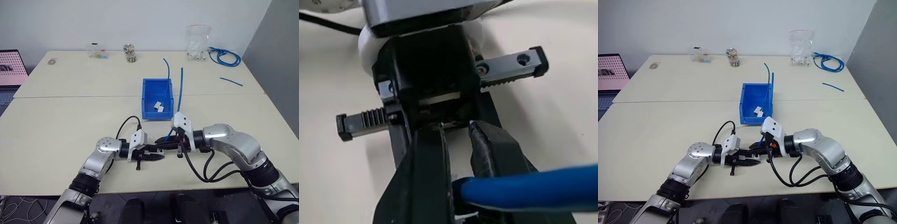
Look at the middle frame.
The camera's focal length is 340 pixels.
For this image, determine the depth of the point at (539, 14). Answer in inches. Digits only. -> 9.6
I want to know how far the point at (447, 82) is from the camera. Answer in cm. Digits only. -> 13.9
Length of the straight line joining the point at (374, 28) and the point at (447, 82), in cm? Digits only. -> 4.6
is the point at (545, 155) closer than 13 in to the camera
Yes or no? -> Yes.
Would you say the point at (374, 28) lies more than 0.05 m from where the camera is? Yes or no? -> Yes.
